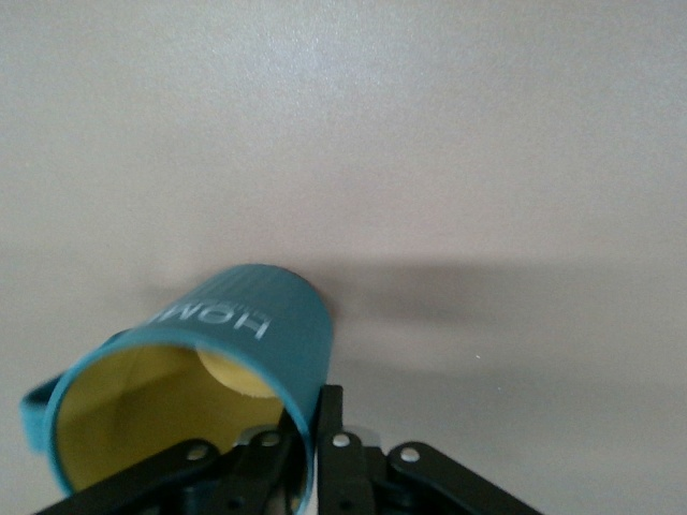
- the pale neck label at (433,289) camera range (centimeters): not visible
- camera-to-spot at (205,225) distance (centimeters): 21
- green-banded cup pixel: can't see any green-banded cup
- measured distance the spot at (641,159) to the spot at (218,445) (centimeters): 23
